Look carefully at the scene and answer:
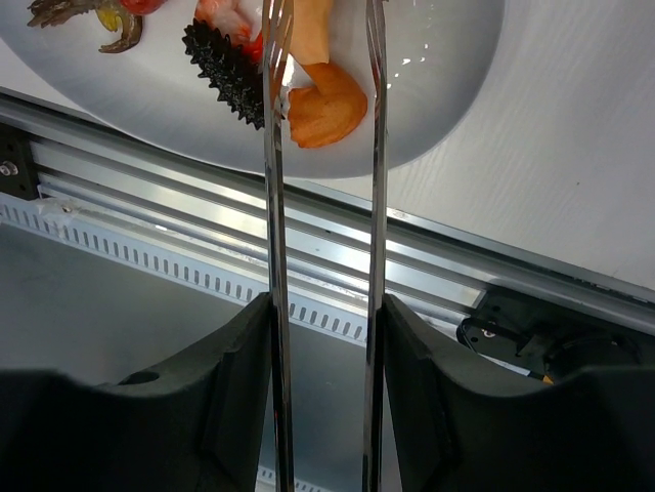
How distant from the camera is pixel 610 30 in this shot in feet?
0.69

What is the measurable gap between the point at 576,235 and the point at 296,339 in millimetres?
266

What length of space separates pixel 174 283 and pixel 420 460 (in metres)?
0.36

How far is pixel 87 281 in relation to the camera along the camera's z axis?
434 millimetres

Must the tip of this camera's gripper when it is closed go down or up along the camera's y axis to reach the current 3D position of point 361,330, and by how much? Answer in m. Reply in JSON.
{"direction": "down", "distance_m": 0.056}

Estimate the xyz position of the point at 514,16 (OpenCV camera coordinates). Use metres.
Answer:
(0.099, -0.127, 0.215)

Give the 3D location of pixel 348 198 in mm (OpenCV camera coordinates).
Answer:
(13, -40, 312)

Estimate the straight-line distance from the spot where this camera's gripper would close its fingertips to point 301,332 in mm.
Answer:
262

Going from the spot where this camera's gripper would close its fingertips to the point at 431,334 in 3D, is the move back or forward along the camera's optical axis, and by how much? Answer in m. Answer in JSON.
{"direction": "back", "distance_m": 0.047}

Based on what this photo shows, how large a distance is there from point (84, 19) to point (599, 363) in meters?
0.43

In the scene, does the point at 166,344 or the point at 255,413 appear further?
the point at 166,344

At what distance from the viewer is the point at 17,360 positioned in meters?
0.56

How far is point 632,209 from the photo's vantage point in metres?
0.26

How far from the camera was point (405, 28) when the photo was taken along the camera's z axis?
22.2cm

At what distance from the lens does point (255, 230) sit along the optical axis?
341 millimetres

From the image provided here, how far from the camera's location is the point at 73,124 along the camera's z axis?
33.1 centimetres

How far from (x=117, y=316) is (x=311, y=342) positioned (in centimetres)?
23.2

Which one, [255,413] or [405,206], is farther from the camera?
[405,206]

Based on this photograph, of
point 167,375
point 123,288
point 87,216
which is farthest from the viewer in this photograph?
point 123,288

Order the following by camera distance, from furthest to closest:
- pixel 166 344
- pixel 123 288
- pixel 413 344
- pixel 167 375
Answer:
pixel 166 344
pixel 123 288
pixel 413 344
pixel 167 375

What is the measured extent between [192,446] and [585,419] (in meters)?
0.05

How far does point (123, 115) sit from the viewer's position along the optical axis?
27.3cm

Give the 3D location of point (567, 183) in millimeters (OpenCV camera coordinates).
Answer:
(154, -43, 260)

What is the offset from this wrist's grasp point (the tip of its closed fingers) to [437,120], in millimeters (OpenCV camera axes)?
(62, -94, 79)

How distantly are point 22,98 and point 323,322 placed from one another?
1.047ft

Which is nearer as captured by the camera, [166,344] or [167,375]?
[167,375]

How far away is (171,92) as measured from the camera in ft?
0.90
